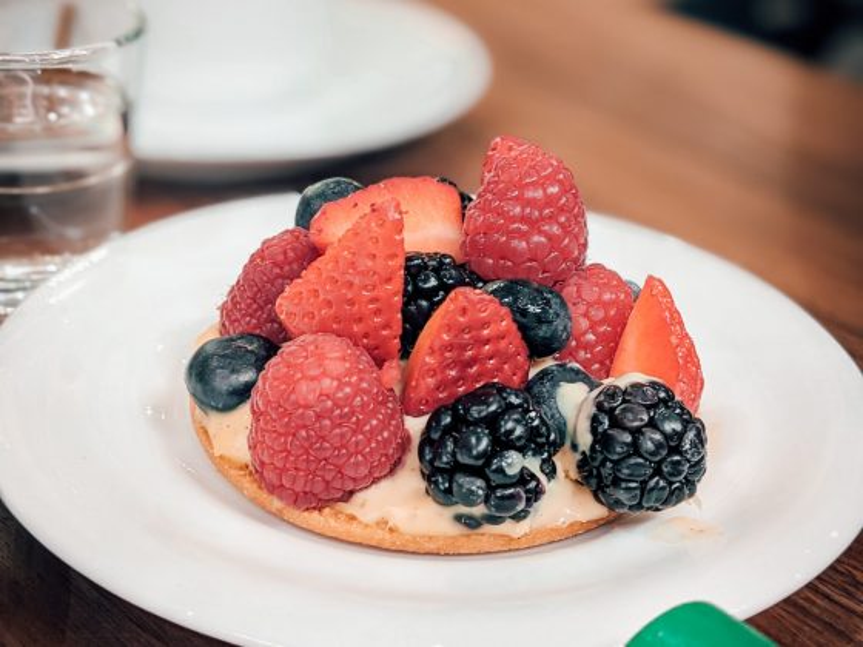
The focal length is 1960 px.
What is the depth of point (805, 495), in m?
0.326
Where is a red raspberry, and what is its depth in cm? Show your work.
Location: (322, 422)
Endpoints: (318, 507), (327, 335)
Span in the image = √((327 - 318)² + (507 - 335)²) = 172 px
Actual span ≈ 2.8 cm
Distance = focal length · actual span / span in the image = 1960 · 2.8 / 172 = 31.9 cm
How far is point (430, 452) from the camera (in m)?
0.316
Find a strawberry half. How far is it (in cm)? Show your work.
Location: (355, 287)
Endpoints: (327, 331), (398, 207)
Span in the image = √((398 - 327)² + (331 - 207)²) = 143 px
Actual span ≈ 2.4 cm
Distance = focal length · actual span / span in the image = 1960 · 2.4 / 143 = 32.9 cm
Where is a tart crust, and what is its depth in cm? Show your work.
Location: (379, 532)
Endpoints: (207, 455), (611, 519)
Span in the image = √((611 - 207)² + (519 - 455)²) = 409 px
Actual span ≈ 6.7 cm
Distance = focal length · actual span / span in the image = 1960 · 6.7 / 409 = 32.1 cm
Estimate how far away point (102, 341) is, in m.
0.366
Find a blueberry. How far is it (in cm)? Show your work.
Location: (227, 370)
Endpoints: (193, 398), (268, 339)
Span in the image = √((268 - 193)² + (398 - 339)²) = 95 px
Actual span ≈ 1.6 cm
Distance = focal length · actual span / span in the image = 1960 · 1.6 / 95 = 33.0 cm
